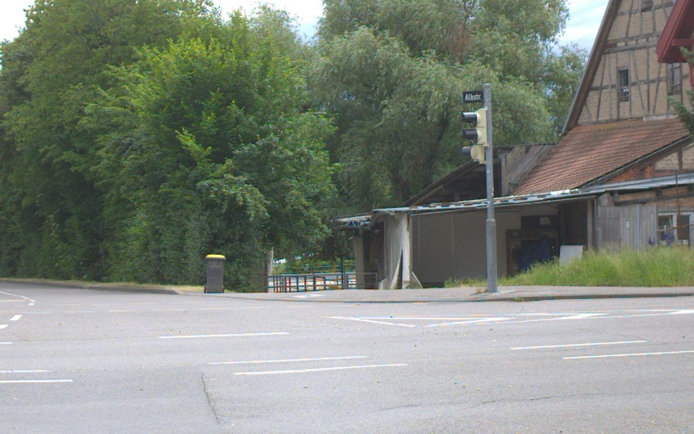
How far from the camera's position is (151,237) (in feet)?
205

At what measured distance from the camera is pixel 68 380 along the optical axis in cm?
1538

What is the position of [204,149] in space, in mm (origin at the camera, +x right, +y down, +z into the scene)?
(-3736, -1744, 47400)

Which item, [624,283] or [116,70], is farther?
[116,70]

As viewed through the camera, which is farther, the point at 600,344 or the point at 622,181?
the point at 622,181

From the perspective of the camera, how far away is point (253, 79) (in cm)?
4895

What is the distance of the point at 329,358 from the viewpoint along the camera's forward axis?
677 inches

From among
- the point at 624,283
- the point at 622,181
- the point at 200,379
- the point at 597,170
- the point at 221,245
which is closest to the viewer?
the point at 200,379

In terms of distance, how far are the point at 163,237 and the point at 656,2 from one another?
17992 millimetres

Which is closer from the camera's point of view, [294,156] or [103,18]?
[294,156]

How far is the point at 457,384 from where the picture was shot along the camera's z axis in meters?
14.7

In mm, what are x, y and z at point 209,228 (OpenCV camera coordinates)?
(-3720, 302, 48947)

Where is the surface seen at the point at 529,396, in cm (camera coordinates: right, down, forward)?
(139, 136, 1379)

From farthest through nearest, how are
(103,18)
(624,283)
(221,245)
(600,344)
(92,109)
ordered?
(103,18)
(92,109)
(221,245)
(624,283)
(600,344)

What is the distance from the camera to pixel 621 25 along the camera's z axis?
6093 centimetres

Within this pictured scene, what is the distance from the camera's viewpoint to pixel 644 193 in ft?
167

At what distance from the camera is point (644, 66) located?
196 feet

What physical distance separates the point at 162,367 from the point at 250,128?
32.9 meters

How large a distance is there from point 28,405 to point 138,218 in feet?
184

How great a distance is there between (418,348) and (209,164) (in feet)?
104

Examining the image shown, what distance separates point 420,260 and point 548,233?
6.09m

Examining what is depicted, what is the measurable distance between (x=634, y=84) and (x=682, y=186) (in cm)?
1051

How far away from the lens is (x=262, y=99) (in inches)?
1960
